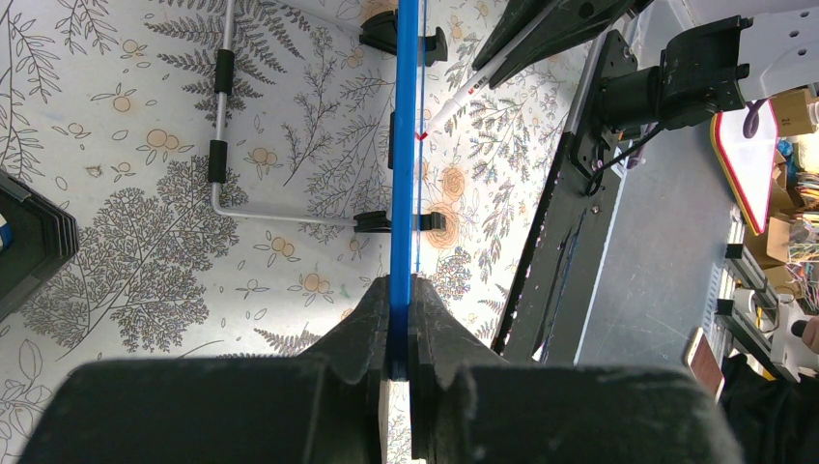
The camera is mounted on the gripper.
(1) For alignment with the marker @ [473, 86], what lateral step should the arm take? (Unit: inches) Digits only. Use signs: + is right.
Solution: +1.7
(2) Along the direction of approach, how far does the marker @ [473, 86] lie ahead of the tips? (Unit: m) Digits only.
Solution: 0.168
